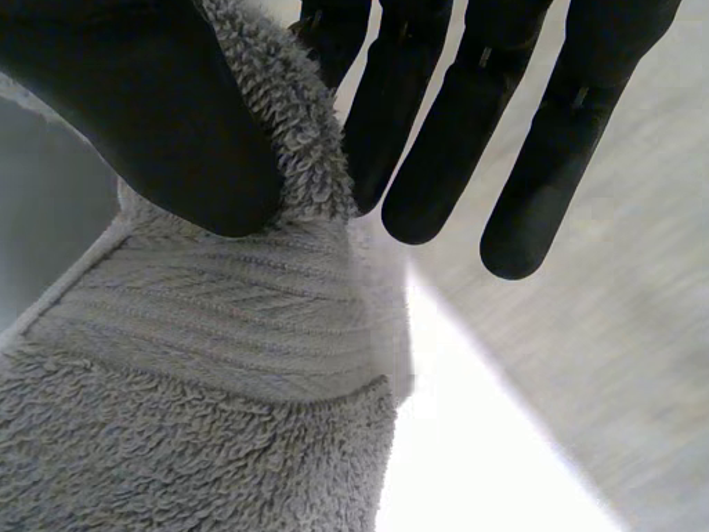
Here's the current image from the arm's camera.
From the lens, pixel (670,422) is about 48.8 centimetres away.
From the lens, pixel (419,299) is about 59.4 centimetres away.
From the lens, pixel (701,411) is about 47.7 centimetres away.
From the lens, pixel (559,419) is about 53.2 centimetres away.
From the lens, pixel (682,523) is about 48.8 centimetres away.
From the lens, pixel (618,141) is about 50.5 centimetres away.
